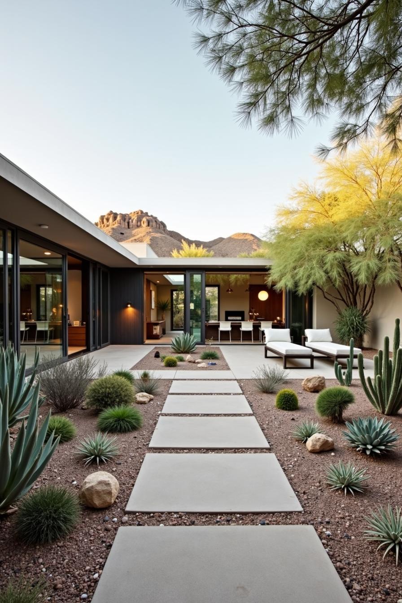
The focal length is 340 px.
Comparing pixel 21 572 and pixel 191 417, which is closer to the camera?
pixel 21 572

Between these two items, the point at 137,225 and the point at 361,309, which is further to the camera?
the point at 137,225

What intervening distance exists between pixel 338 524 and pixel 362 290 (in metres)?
11.0

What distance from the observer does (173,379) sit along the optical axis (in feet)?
20.6

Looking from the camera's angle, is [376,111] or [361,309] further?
[361,309]

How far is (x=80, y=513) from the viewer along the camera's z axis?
213cm

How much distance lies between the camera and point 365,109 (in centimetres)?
328

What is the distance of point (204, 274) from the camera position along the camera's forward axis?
12.6 m

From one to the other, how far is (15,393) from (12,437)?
79cm

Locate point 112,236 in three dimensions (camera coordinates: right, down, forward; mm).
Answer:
(-12868, -9528, 50250)

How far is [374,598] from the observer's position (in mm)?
1495

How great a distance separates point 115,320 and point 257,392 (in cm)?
850

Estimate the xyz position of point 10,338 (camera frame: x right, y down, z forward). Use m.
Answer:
(-3.44, 0.67, 6.20)

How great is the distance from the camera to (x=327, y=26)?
110 inches

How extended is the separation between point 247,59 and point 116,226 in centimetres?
5340

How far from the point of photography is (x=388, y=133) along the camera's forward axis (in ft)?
11.0

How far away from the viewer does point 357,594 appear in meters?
1.51

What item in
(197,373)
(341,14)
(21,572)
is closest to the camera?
(21,572)

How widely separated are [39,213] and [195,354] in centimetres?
563

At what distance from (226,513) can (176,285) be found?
15.8 m

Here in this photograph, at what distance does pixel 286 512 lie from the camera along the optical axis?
2.15m

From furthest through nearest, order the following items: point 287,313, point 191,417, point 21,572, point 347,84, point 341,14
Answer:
point 287,313, point 191,417, point 347,84, point 341,14, point 21,572

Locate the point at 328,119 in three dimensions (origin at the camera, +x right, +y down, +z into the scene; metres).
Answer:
(1.24, -1.77, 3.36)
